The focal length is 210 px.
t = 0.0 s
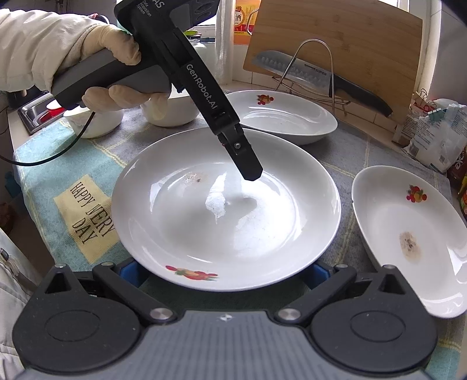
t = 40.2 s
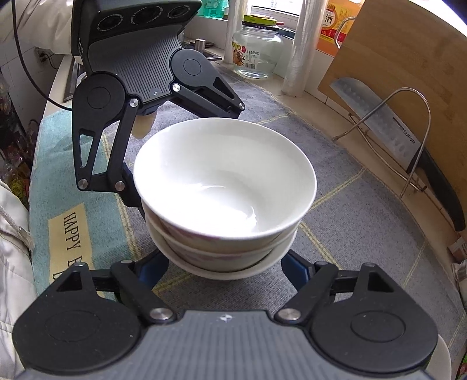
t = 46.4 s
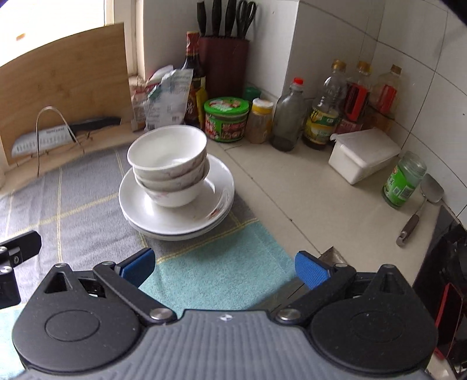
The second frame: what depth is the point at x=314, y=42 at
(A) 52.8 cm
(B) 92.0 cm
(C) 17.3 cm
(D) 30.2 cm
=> (D) 30.2 cm
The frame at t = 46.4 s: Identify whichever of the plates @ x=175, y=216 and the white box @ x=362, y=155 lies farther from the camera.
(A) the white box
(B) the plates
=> (A) the white box
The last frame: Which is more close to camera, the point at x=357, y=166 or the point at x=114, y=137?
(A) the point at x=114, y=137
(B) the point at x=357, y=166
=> (B) the point at x=357, y=166
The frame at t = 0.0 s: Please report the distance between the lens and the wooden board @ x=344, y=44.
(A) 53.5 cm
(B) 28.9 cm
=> (B) 28.9 cm
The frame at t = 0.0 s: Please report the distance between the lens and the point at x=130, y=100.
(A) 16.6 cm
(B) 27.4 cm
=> (A) 16.6 cm
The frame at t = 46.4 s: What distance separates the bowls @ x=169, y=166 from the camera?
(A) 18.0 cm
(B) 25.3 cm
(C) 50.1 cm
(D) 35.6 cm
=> (B) 25.3 cm
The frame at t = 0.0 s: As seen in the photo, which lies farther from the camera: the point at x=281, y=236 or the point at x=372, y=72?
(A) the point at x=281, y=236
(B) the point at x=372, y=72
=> (B) the point at x=372, y=72
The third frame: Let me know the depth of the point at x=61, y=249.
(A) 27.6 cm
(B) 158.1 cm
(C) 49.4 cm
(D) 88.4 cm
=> (A) 27.6 cm
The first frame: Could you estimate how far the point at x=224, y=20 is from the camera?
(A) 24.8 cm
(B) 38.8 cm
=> (B) 38.8 cm
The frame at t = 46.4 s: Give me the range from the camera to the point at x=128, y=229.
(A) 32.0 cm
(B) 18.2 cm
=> (A) 32.0 cm
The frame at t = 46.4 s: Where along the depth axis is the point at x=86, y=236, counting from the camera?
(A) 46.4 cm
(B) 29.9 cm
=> (B) 29.9 cm
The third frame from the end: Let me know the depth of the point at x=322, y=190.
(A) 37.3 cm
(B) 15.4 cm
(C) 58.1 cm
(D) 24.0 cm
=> (B) 15.4 cm
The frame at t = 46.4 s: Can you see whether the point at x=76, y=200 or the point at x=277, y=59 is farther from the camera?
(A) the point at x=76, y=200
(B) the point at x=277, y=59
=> (B) the point at x=277, y=59
